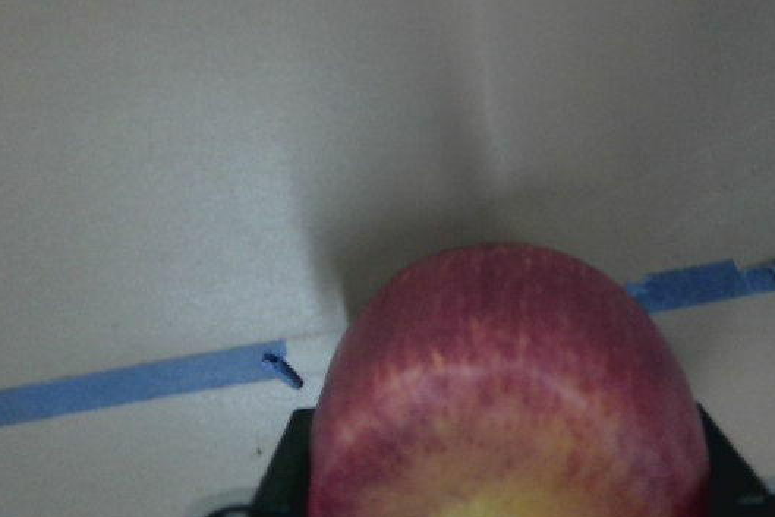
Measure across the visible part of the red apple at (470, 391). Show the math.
True size: about 6.9 cm
Endpoints: (323, 391), (689, 391)
Apparent size = 689 - 323 = 366 px
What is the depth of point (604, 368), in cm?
11.6
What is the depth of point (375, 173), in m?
0.159
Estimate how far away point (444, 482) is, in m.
0.112
